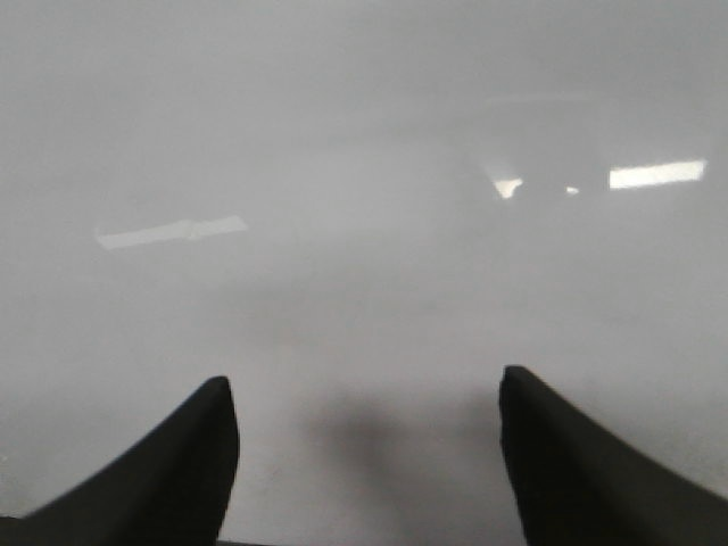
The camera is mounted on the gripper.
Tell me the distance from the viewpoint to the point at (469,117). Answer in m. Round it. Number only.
0.15
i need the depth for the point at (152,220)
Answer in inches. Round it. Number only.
8
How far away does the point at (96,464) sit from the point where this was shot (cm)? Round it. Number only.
23
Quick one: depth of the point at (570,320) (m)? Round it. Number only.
0.16
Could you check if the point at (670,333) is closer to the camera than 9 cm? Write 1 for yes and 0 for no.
0
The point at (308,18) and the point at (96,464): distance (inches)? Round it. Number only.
8
